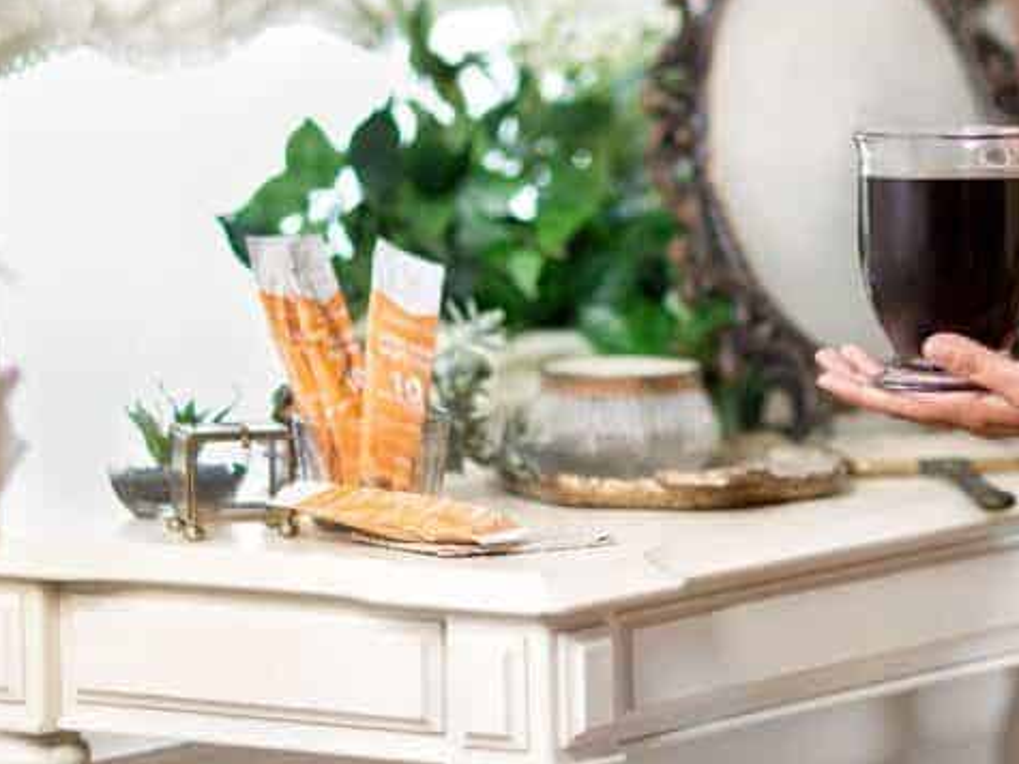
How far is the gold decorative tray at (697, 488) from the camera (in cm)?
331.7
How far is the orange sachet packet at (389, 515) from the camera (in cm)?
308.7
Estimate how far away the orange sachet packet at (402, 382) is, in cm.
317.5
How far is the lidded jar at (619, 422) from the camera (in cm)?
334.0
